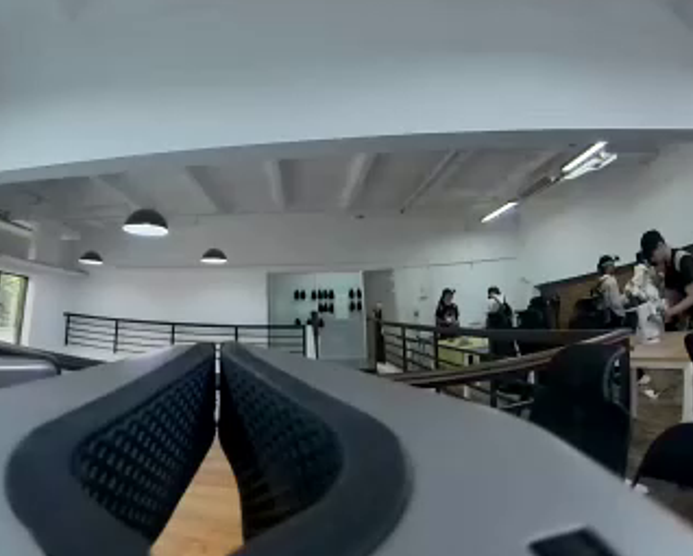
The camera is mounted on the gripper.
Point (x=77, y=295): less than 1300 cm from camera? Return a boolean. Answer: True
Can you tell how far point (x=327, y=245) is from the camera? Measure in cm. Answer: Approx. 694.8 cm.
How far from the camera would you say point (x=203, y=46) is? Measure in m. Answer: Approx. 1.549 m.
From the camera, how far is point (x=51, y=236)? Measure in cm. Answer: Approx. 422.7 cm.
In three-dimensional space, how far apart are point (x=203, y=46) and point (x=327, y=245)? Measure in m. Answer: Approx. 5.465 m.
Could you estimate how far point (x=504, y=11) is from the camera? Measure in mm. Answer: Approx. 1811 mm.
